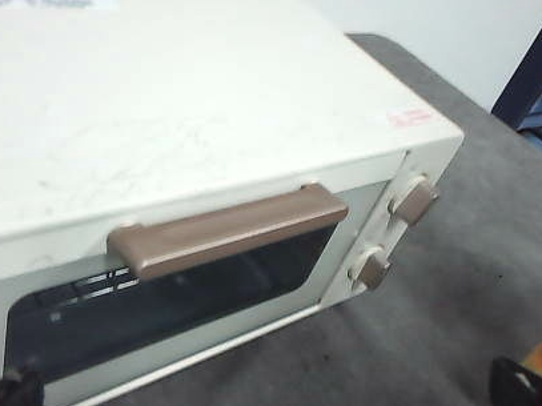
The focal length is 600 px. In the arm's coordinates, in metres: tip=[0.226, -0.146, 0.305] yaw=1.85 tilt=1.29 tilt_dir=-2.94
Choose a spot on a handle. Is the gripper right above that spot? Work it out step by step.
Handle: at (227, 232)
Where the gripper would land: below the image
Error right in the image ≈ 0.000 m
Error up in the image ≈ 0.152 m
Image right, in the arm's axes = (cos(yaw), sin(yaw)) = (cos(1.85), sin(1.85)) = (-0.276, 0.961)
Image up, in the arm's axes = (-sin(yaw), cos(yaw)) = (-0.961, -0.276)
Move = error right × image right + error up × image up = 0.000 × (-0.276, 0.961) + 0.152 × (-0.961, -0.276) = (-0.146, -0.042) m
Target = tip + move = (0.226, -0.146) + (-0.146, -0.042) = (0.080, -0.188) m
Length of the move = √((-0.146)² + (-0.042)²) = 0.152 m
Lined up (within 0.02 m)? 0.152 ≥ 0.02, so no
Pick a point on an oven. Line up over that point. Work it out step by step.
Oven: at (125, 155)
Where the gripper would land: below the image
Error right in the image ≈ -0.054 m
Error up in the image ≈ 0.174 m
Image right, in the arm's axes = (cos(yaw), sin(yaw)) = (cos(1.85), sin(1.85)) = (-0.276, 0.961)
Image up, in the arm's axes = (-sin(yaw), cos(yaw)) = (-0.961, -0.276)
Move = error right × image right + error up × image up = -0.054 × (-0.276, 0.961) + 0.174 × (-0.961, -0.276) = (-0.152, -0.100) m
Target = tip + move = (0.226, -0.146) + (-0.152, -0.100) = (0.074, -0.246) m
Length of the move = √((-0.152)² + (-0.100)²) = 0.182 m
Lined up before moving (within 0.02 m)? 0.182 ≥ 0.02, so no
